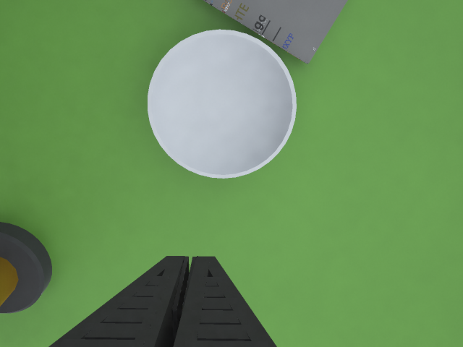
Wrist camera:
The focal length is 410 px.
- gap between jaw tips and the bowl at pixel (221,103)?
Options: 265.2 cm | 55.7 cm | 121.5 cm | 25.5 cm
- 25.5 cm
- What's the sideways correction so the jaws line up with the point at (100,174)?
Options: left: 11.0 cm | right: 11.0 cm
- left: 11.0 cm
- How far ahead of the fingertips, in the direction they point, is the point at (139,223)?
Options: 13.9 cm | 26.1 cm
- 26.1 cm
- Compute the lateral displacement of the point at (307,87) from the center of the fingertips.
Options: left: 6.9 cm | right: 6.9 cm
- right: 6.9 cm
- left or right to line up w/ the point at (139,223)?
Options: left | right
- left
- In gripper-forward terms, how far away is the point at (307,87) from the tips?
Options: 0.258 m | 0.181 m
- 0.258 m
